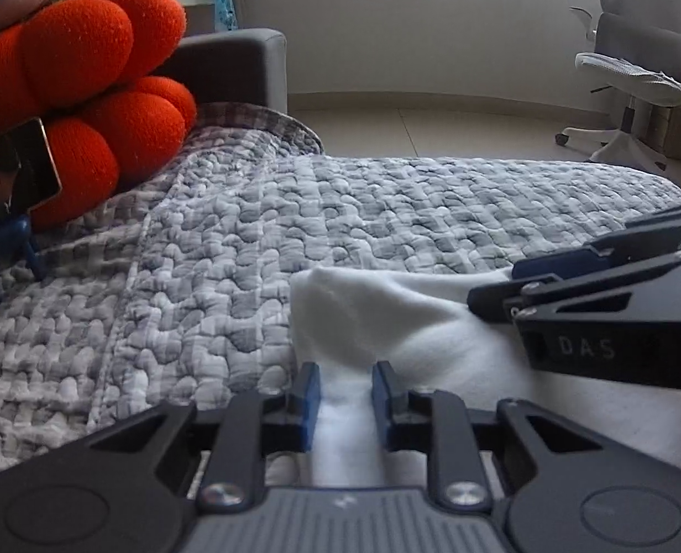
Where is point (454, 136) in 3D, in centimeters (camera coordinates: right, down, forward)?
(50.6, -62.4, 172.2)

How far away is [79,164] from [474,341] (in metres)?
0.375

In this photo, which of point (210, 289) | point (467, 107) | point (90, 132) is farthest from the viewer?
point (467, 107)

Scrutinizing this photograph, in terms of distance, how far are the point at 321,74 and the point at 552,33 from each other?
1294 mm

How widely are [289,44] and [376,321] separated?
207.7 centimetres

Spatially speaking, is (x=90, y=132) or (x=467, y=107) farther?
(x=467, y=107)

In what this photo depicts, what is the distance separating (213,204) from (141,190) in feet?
0.415

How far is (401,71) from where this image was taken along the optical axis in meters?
1.940

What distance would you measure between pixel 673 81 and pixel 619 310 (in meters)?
1.771

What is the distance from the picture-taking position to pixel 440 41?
1.829 metres

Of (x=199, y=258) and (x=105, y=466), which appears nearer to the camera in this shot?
(x=105, y=466)

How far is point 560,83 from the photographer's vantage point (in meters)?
1.895

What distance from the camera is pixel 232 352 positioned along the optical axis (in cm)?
21.0

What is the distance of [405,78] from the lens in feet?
6.436

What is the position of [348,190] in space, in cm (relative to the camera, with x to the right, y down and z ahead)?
(0.7, -7.5, 35.4)

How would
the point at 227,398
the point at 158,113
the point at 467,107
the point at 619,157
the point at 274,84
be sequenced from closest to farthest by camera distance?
the point at 227,398 → the point at 158,113 → the point at 274,84 → the point at 619,157 → the point at 467,107

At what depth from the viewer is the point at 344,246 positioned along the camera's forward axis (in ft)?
0.952

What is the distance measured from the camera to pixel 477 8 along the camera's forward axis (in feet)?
5.599

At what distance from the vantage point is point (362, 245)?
29.1 centimetres

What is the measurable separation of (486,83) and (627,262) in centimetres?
216.8

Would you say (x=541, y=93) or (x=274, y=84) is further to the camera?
(x=541, y=93)

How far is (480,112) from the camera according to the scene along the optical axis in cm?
200.9

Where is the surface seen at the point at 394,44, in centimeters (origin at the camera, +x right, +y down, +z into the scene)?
(27.2, -118.1, 185.4)
